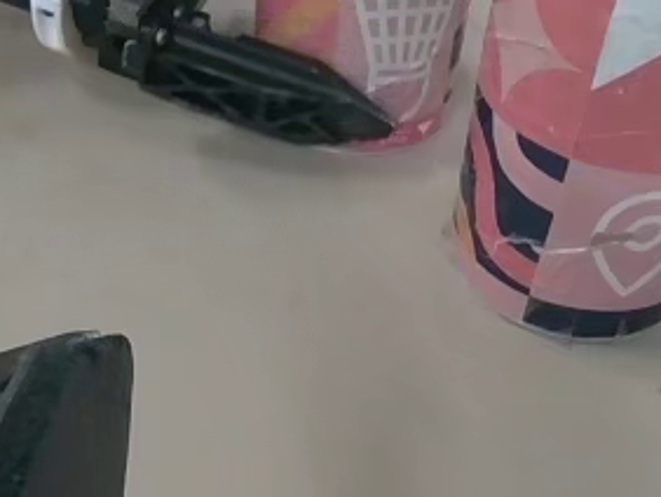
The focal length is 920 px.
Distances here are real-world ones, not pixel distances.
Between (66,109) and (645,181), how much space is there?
0.18m

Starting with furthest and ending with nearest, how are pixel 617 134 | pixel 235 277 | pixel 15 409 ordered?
pixel 235 277 → pixel 617 134 → pixel 15 409

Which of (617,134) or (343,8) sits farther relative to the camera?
(343,8)

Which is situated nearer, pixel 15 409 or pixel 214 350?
pixel 15 409

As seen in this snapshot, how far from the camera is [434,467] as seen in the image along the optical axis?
0.19m

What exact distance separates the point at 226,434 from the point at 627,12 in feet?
0.39

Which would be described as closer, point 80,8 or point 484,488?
point 484,488

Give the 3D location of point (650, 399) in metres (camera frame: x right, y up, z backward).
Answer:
(0.075, -0.036, -0.213)

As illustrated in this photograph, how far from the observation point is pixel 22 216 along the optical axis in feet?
0.82

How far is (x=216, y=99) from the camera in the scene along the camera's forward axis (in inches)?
10.66

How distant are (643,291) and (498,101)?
0.06 metres

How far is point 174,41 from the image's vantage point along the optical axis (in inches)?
10.34

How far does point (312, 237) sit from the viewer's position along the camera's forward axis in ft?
0.82

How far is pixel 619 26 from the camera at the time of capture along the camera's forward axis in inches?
6.97

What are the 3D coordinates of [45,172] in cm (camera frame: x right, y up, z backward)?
(-8.2, 2.2, -26.7)

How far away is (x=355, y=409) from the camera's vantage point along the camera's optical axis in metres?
0.20

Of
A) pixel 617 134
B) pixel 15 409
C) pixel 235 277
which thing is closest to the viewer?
pixel 15 409

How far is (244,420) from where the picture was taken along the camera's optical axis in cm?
20.0

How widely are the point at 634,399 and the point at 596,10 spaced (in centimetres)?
9.1

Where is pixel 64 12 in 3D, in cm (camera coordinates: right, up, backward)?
(-7.7, 6.8, -26.9)

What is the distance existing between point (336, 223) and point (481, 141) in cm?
5.4

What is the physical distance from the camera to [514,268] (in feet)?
0.73

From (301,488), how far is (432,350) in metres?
0.05
